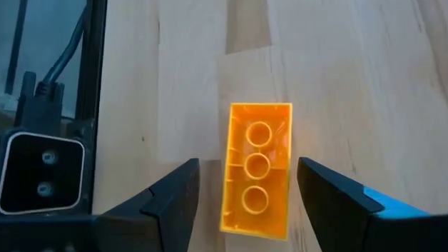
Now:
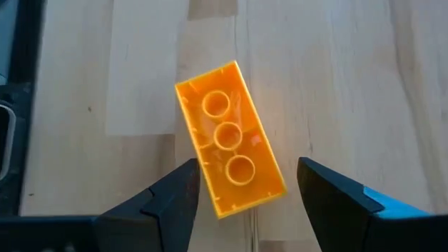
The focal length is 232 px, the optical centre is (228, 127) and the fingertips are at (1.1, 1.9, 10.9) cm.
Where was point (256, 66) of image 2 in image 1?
[293, 96]
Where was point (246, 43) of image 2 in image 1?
[282, 73]
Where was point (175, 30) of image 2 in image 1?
[214, 64]
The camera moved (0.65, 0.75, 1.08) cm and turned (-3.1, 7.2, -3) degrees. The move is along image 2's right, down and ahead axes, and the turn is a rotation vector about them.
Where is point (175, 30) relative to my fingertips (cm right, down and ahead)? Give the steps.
Same point in image 1: (214, 64)
Lens distortion: small
With the camera's turn undone = (214, 64) rotated by (3.1, -7.2, 3) degrees = (188, 48)
Disparity in y = 48 - 30 = 18 px
Pixels from centre = 48 - 127 = -79 px
Depth = (focal length * move down - pixels from centre * move ahead) / disparity = (232 * 0.75 - (-79) * 1.08) / 18 = (174 - (-85.32)) / 18 = 259.32 / 18 = 14.4 cm
Right of the camera = (x - centre x) * depth / focal length = (175 - 228) * 14.4 / 232 = -3.3 cm
Down from the camera = (y - centre y) * depth / focal length = (30 - 127) * 14.4 / 232 = -6.0 cm
Offset = (right, down, depth) - fingertips = (-3.3, -6.0, 14.4) - (1.1, 1.9, 10.9) = (-4.4, -7.9, 3.5) cm
Would the fingertips close on that exact spot? no
